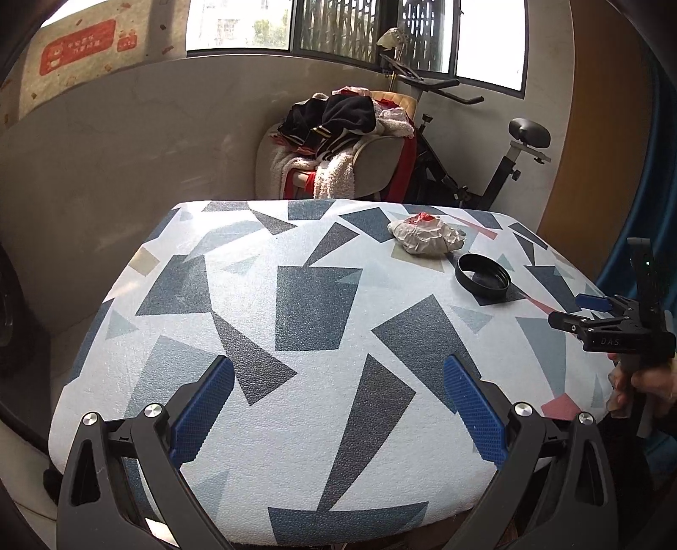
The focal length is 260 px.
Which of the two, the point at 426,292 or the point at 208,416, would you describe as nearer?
the point at 208,416

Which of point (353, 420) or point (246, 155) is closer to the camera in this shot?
point (353, 420)

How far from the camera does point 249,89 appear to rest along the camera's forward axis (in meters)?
0.878

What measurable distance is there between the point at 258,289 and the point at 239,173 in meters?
1.001

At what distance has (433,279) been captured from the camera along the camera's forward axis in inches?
14.28

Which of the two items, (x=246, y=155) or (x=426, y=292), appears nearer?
(x=426, y=292)

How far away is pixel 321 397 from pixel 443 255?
1.050ft

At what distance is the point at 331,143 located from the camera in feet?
2.899

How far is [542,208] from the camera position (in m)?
0.976

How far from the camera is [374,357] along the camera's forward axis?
25.1 cm

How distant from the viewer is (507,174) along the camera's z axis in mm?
901

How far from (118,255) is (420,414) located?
125.0cm

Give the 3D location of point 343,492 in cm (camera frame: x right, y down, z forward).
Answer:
(0.5, 15.6, 14.7)

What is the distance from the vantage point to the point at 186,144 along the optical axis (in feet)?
2.768

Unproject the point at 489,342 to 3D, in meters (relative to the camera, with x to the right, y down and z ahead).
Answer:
(0.184, 0.073, 0.269)

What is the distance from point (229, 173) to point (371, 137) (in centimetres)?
66.6

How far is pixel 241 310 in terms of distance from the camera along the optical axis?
28.8cm

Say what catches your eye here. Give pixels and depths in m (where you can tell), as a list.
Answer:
- grey wall (127, 169): 0.710 m
- blue curtain (660, 212)
- patterned table (254, 296): 0.308 m
- black round lid (482, 279)
- crumpled white paper wad (425, 234): 0.406 m
- exercise bike (499, 179): 0.935 m
